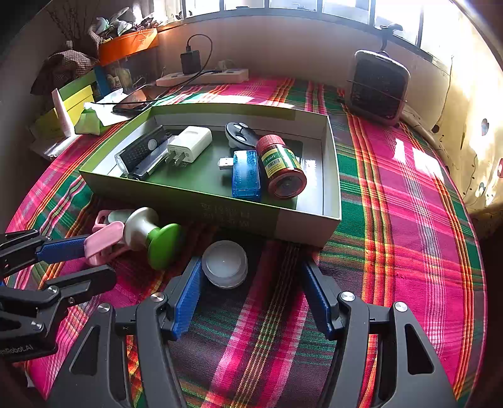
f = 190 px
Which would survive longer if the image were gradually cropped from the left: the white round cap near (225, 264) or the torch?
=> The white round cap.
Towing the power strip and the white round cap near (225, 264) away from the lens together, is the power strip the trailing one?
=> No.
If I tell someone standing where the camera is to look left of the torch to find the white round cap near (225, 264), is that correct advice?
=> No.
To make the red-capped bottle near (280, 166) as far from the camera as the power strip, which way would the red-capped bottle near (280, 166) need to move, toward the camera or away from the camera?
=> Away from the camera.
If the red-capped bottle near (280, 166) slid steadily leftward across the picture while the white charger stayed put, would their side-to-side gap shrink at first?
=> Yes.
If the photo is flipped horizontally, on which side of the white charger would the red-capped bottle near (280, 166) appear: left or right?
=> Left.
